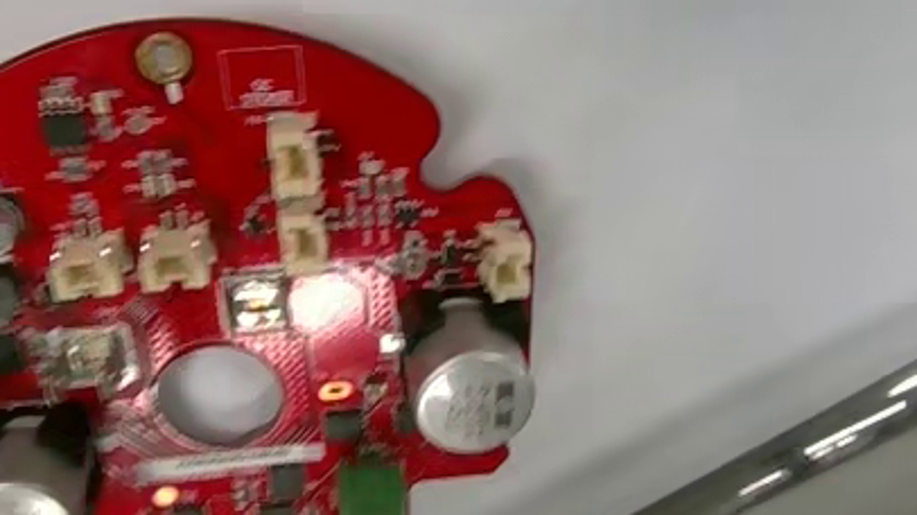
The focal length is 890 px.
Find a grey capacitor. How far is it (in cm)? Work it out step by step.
Position in the image: (461, 385)
Opposite edges: (418, 429), (511, 337)
Size in pixels = sqrt((511 - 418)^2 + (429 - 337)^2) = 131 px
Actual size: about 1.7 cm
Distance from the camera = focal length * actual size / size in pixels = 890 * 1.7 / 131 = 11.5 cm
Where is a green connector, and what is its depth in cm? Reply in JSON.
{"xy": [371, 507], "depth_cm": 13.0}
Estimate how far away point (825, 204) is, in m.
0.136
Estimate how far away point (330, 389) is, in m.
0.130
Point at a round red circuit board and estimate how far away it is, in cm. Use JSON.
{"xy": [303, 208], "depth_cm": 11.2}
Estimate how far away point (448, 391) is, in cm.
11.3
